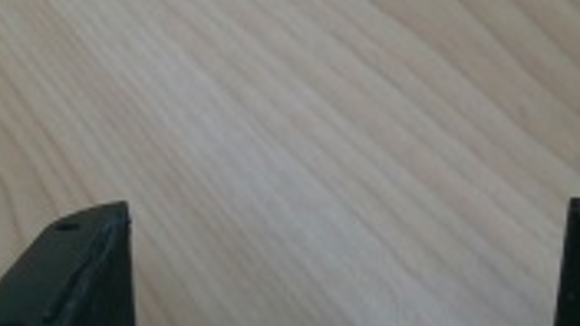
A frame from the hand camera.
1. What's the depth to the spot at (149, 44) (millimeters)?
153 millimeters
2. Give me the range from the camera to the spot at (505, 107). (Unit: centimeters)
16.0 centimeters
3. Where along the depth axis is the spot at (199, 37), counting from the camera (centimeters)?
15.6 centimeters
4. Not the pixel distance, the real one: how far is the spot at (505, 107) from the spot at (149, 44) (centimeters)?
7.9 centimeters
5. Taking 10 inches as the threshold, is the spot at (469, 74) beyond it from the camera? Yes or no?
no
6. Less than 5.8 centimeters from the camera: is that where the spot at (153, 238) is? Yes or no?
no
